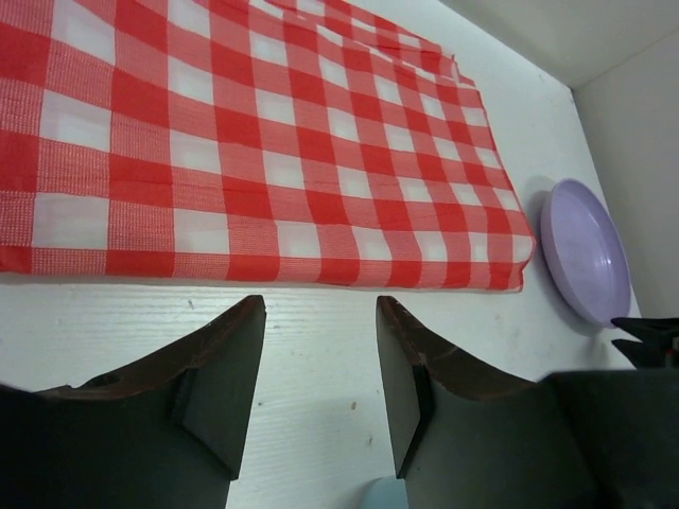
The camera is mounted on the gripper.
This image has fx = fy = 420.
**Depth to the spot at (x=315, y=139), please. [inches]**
12.8

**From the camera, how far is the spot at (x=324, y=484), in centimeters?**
25.6

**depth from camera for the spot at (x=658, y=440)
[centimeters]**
3.1

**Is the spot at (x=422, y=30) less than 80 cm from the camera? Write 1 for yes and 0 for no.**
1

